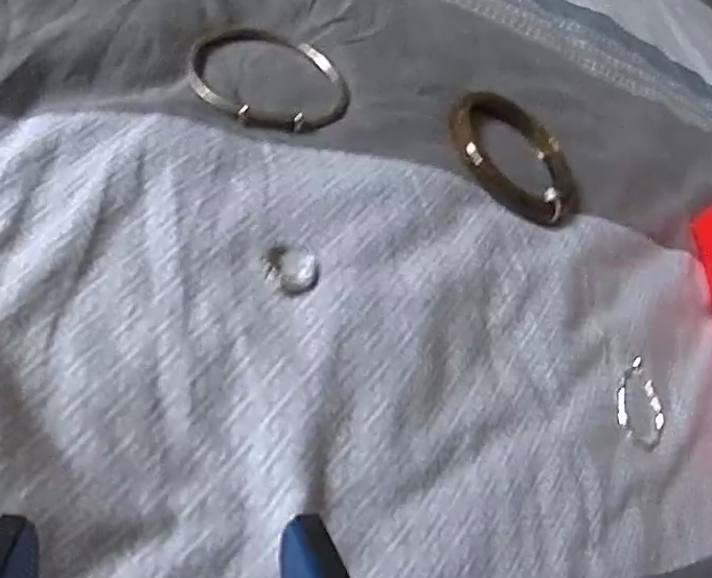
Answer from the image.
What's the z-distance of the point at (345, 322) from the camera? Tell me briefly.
The range from the camera to the point at (345, 322) is 217 mm.
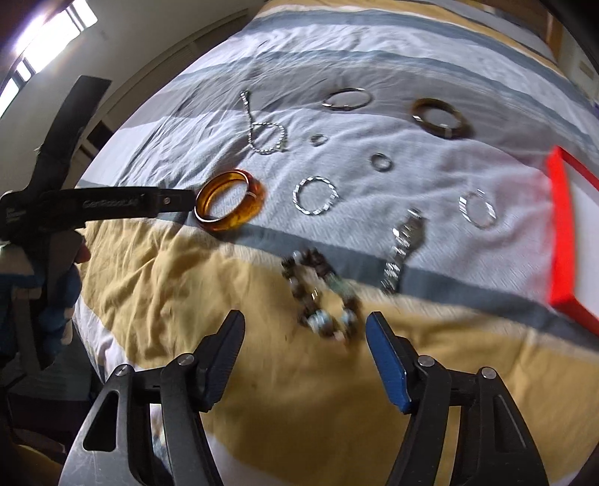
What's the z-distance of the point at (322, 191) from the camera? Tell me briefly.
The range from the camera to the point at (322, 191) is 209 mm.
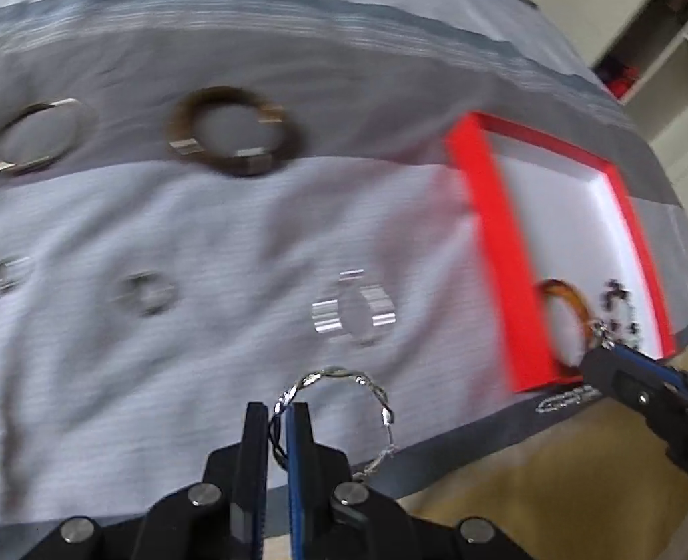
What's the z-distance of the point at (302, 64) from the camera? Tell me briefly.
The range from the camera to the point at (302, 64) is 300 mm.
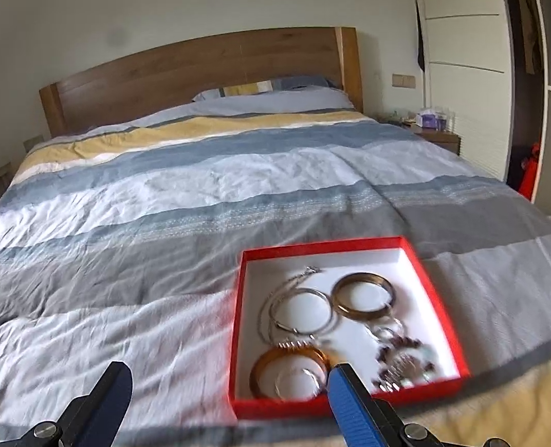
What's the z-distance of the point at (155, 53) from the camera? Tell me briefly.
The range from the camera to the point at (155, 53) is 1501 mm.
